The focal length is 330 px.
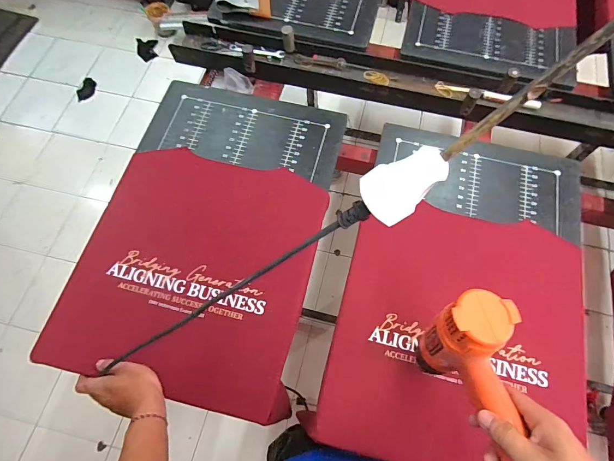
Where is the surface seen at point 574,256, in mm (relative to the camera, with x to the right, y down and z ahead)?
(471, 46, 555)

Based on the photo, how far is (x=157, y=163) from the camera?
0.679 meters

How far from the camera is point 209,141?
28.19 inches

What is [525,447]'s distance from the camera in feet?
0.882

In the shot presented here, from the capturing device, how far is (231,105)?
743 mm

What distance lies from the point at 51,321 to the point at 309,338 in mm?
977

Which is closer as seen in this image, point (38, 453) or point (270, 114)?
point (270, 114)

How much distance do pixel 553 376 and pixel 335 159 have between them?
21.03 inches

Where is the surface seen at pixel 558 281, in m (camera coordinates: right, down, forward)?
(0.425, 0.086, 0.534)

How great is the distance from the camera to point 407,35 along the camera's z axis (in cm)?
81.0

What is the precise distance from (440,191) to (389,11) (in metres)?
2.038

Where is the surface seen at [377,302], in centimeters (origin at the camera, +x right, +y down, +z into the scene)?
(12.2, 12.5, 56.3)

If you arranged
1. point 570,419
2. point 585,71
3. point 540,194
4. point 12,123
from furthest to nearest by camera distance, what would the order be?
point 12,123 > point 585,71 > point 540,194 > point 570,419

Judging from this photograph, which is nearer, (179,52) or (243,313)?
(243,313)

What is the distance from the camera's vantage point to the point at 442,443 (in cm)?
47.3

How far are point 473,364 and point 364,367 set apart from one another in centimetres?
22.7

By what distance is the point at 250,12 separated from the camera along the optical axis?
0.826 metres

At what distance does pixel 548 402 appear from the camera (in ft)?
1.608

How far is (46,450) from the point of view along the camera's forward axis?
1410mm

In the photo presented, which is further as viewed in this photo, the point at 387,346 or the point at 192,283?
the point at 192,283

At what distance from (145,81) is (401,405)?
227.9cm

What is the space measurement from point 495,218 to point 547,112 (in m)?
0.299

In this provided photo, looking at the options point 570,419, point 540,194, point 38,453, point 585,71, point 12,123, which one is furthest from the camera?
point 12,123
